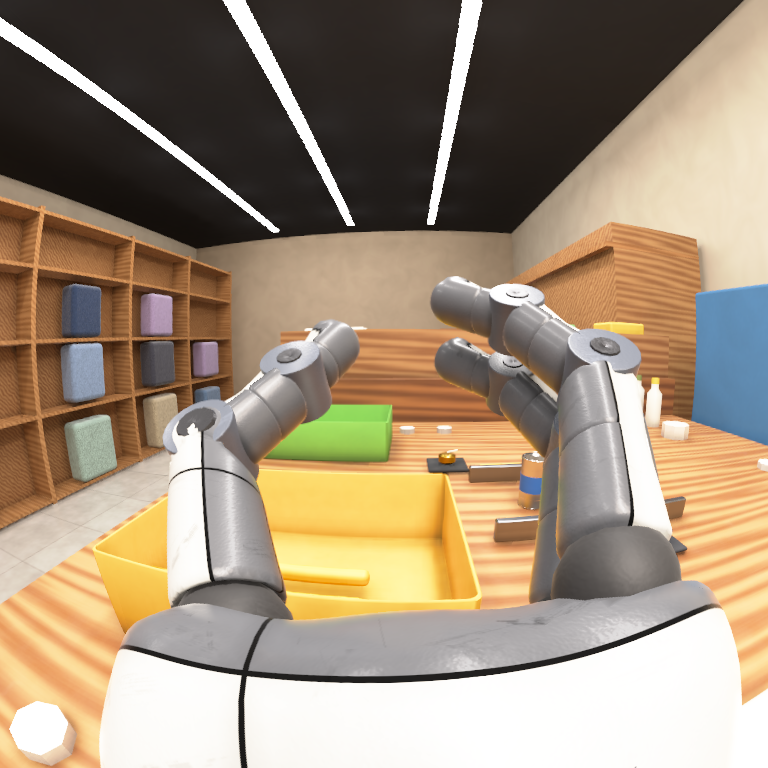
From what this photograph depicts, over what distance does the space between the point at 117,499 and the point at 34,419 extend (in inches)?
37.98

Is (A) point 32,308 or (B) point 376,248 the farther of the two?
(B) point 376,248

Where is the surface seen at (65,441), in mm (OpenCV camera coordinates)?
(-2974, 537, 2581)

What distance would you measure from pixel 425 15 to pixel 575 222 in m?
2.853

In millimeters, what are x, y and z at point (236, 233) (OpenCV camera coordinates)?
(-2556, -2608, 5792)

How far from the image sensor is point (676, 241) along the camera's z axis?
1674 millimetres

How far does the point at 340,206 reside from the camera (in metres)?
4.840

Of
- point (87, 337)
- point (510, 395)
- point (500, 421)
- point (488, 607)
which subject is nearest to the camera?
point (510, 395)

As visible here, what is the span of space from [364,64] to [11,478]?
414.1 centimetres

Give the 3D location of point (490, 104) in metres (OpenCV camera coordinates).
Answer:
(0.864, -2.268, 2.365)

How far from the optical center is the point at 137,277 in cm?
364.6

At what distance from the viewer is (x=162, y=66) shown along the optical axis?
1565 mm

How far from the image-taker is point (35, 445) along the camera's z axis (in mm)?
2081

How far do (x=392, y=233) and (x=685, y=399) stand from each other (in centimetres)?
548.2

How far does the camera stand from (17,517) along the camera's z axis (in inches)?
67.56

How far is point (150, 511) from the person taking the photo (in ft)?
1.265

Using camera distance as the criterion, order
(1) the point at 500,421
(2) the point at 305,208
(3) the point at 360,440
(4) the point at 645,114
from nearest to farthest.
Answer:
(3) the point at 360,440, (1) the point at 500,421, (4) the point at 645,114, (2) the point at 305,208

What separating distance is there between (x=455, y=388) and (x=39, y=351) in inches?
133.55

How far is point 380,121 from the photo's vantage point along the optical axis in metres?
2.724

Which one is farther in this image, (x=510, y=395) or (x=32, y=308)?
(x=32, y=308)

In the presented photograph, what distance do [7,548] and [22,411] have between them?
1205mm

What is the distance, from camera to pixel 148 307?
11.937ft

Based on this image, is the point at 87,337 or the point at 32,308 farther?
the point at 87,337
